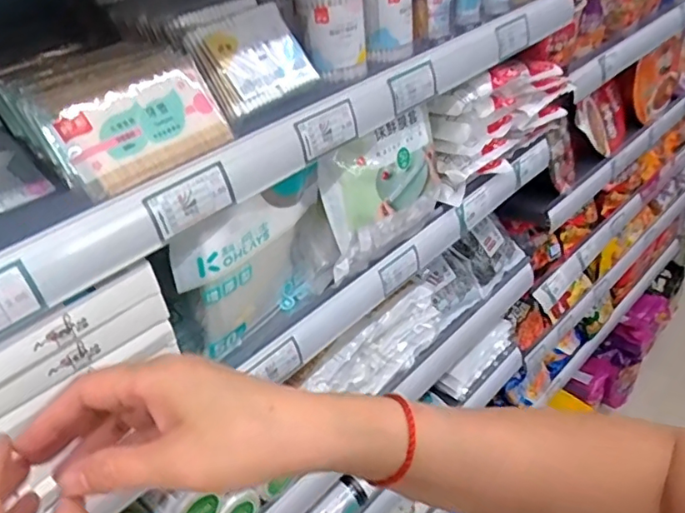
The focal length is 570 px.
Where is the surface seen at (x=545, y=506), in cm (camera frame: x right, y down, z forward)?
(10.9, 13.4, 30.6)

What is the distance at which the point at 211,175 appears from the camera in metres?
0.41

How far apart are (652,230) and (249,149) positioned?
173.3 centimetres

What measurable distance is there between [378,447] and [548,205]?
33.48 inches

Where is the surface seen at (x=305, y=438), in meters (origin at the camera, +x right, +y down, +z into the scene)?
(-0.017, 0.082, 0.258)

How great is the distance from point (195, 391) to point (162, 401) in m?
0.02

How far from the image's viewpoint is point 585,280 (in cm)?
146.9

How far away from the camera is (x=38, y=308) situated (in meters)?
0.34

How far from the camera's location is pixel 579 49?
997 mm

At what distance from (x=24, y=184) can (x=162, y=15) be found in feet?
0.59

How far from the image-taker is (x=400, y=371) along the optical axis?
0.78 meters

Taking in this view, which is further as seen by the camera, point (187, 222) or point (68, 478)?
point (187, 222)

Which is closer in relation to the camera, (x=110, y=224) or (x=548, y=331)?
(x=110, y=224)

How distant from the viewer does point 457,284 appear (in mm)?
913

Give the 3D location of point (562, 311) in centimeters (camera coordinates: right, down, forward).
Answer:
(52.9, 13.2, 137.3)

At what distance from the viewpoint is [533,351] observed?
1.26 metres

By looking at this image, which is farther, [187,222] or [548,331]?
[548,331]

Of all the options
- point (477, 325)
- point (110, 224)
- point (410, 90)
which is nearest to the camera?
point (110, 224)

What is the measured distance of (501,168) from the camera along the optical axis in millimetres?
780

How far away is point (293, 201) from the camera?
500mm

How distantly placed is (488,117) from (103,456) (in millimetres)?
582

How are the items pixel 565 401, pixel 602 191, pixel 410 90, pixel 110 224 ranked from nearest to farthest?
pixel 110 224 < pixel 410 90 < pixel 602 191 < pixel 565 401

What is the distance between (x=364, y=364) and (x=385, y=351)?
0.124 feet
